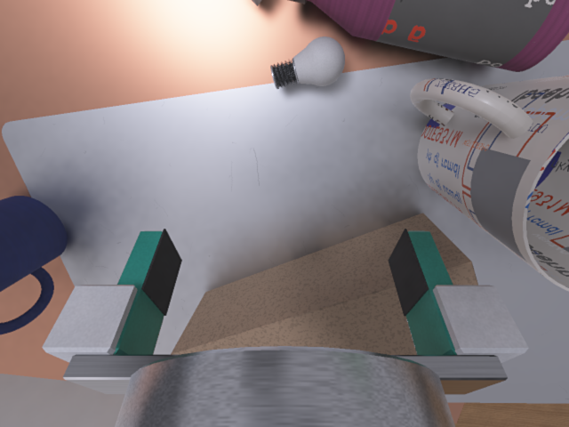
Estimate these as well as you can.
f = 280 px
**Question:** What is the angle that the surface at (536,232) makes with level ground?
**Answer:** 89 deg.

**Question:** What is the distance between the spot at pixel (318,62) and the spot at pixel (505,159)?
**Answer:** 12.0cm.

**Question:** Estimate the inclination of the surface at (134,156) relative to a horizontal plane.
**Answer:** 0 deg.

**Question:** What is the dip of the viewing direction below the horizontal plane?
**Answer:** 67 deg.

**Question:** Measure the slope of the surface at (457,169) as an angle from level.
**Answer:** 89 deg.

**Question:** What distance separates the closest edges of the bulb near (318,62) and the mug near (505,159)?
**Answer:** 4.8cm.

